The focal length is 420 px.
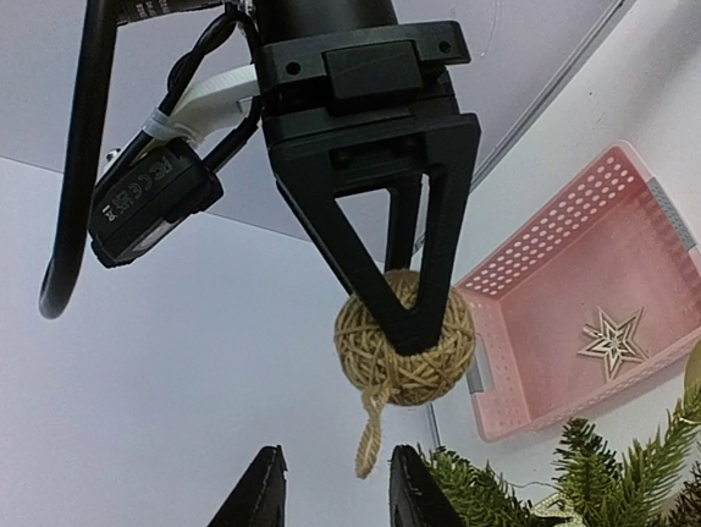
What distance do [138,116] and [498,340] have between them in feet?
1.95

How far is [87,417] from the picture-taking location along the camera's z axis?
0.40 m

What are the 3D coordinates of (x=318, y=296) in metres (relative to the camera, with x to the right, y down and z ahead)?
(-0.055, 0.056, 0.710)

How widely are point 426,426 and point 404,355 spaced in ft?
1.82

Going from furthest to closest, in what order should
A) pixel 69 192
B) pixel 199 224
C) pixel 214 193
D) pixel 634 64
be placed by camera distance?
1. pixel 199 224
2. pixel 634 64
3. pixel 214 193
4. pixel 69 192

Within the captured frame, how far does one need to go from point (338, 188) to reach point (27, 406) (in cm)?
48.5

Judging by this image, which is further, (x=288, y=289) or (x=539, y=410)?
(x=288, y=289)

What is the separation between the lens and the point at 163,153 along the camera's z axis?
5.25 inches

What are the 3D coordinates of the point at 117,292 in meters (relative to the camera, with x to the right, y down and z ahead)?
(-0.325, 0.043, 0.519)

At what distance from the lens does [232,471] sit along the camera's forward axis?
18.01 inches

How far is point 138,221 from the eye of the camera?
134mm

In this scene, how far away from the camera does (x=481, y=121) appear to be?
617 millimetres

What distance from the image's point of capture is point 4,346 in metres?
0.39

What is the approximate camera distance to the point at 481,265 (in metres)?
0.50

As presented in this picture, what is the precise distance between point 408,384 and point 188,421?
1.390ft

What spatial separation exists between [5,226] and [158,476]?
0.42m

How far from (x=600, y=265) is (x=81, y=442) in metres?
0.63

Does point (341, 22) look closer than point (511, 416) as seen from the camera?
Yes

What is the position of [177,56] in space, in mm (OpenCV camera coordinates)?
(-228, -272, 470)

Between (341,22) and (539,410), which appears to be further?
(539,410)

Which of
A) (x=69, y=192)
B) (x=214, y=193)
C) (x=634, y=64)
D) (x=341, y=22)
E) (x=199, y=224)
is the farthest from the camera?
(x=199, y=224)

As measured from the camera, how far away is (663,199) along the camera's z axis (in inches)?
11.47

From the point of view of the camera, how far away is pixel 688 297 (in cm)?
31.5
